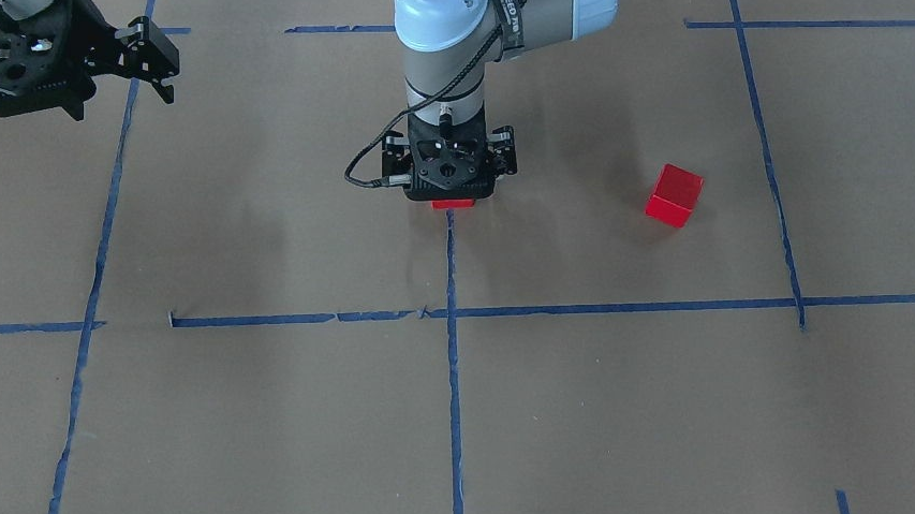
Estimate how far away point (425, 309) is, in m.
0.839
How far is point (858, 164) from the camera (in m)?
0.936
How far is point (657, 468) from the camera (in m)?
0.778
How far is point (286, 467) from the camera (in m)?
0.760
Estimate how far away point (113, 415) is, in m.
0.778
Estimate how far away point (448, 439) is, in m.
0.779
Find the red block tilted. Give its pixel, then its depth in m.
(673, 201), 0.849 m
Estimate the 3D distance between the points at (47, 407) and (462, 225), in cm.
48.3
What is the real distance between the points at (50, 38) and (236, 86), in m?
0.357
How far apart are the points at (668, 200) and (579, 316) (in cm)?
16.8
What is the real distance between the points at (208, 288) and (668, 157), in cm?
57.0
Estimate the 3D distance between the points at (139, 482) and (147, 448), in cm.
3.3
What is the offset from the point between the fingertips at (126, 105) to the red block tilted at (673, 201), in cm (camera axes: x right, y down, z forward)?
57.9, 9.4, 9.5
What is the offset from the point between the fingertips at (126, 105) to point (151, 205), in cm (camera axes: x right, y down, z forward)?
-3.2, 9.8, 12.3
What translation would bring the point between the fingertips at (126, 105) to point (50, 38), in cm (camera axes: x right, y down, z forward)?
2.5, -2.7, -16.6
